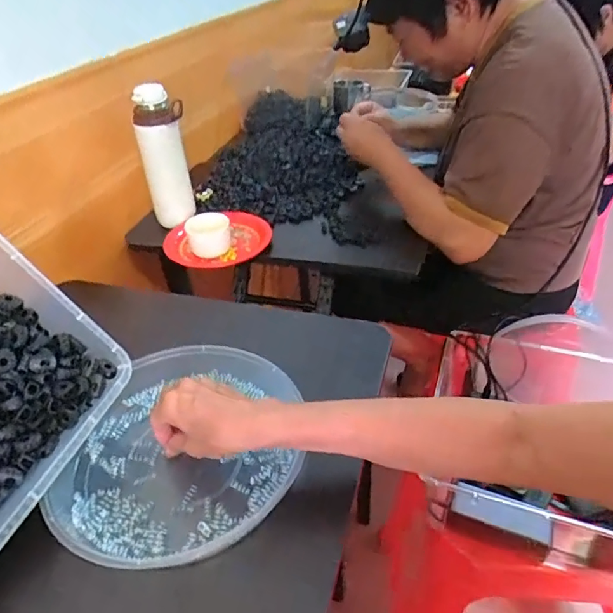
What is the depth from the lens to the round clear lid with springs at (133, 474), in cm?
46.2
